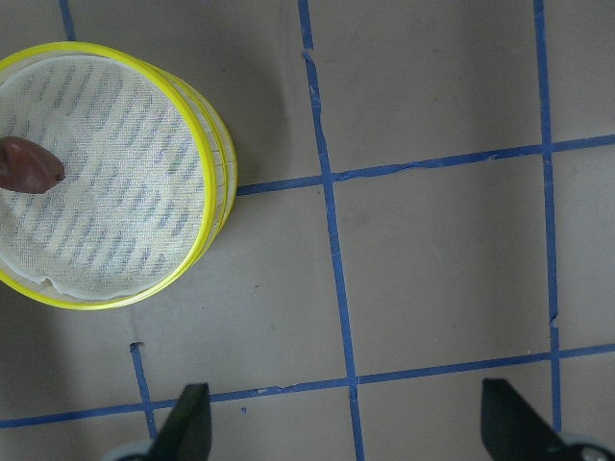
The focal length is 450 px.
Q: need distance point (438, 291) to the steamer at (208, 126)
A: 305 mm
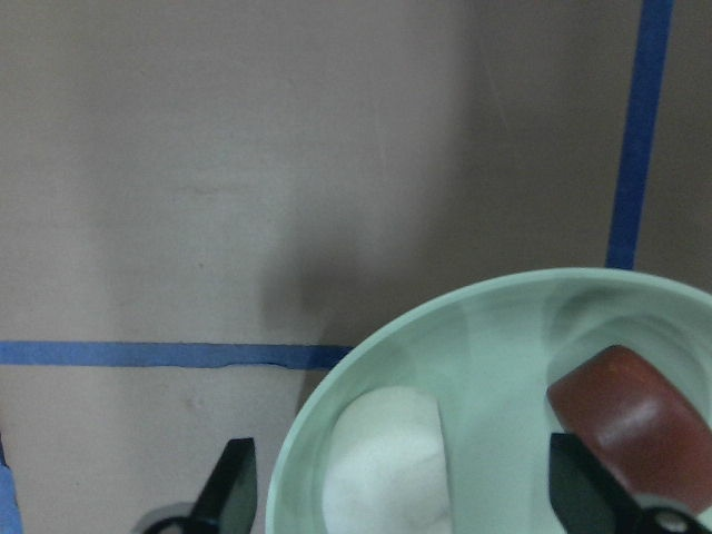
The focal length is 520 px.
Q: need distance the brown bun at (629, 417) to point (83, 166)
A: 196 mm
